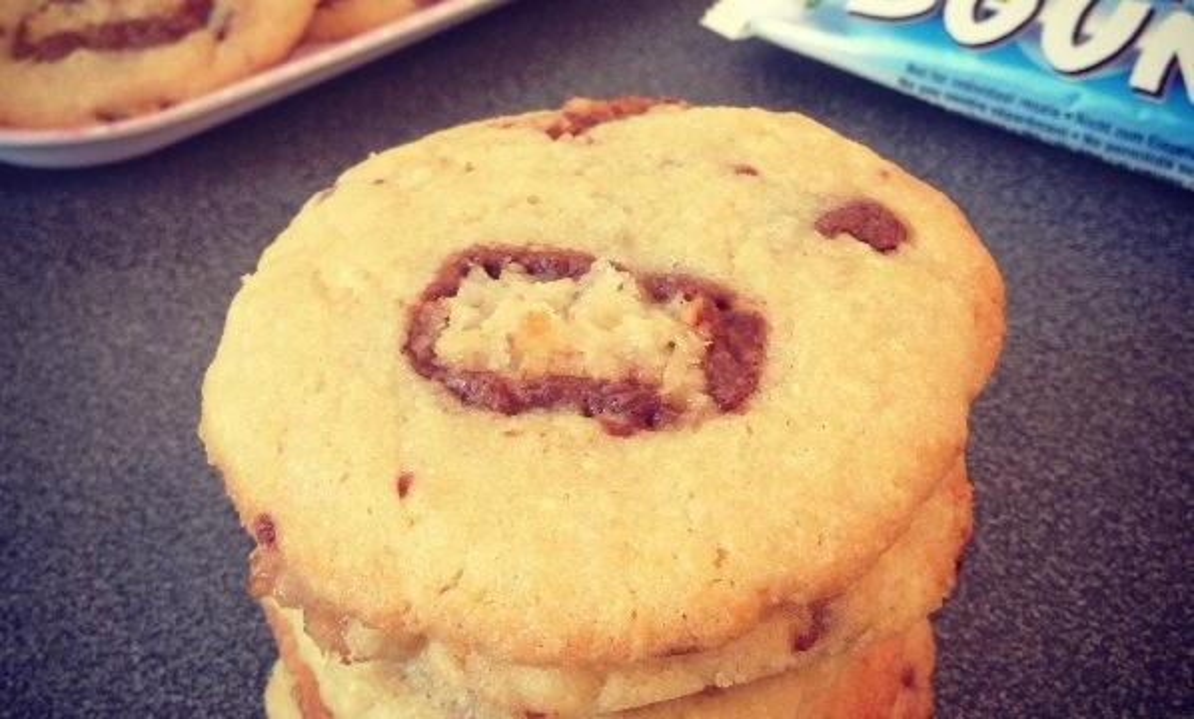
### Longest side of the chocolate chunk @ (592, 394) — how long?
1. 1.7cm 2. 3.2cm 3. 0.4cm 4. 0.9cm
2

### Compute the real length of the coconut filling @ (574, 330).
1. 1.1cm 2. 5.1cm 3. 2.4cm
3

### Not the pixel distance, the real one: how far is the coconut filling @ (574, 330) from the chocolate chunk @ (592, 394)?
0.7cm

